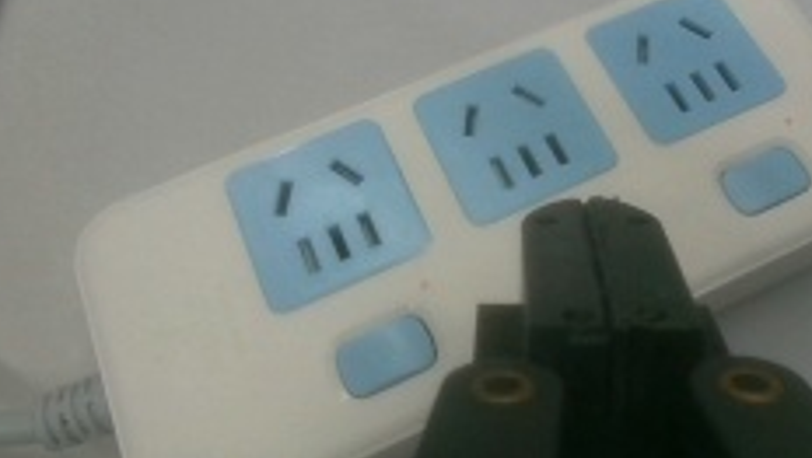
Input: Camera distance of the small blue switch at (386, 354)?
(1) 5.6 in
(2) 9.0 in
Output: 1
Input: How wide does the small blue switch at (386, 354) measure?
Output: 0.4 in
Input: The small blue switch at (386, 354), length end to end?
(1) 1.5 in
(2) 0.7 in
Output: 2
Input: Please tell me the depth of the power strip as seen from the camera.
(1) 2.3 in
(2) 3.7 in
(3) 5.8 in
(4) 1.5 in
Output: 3
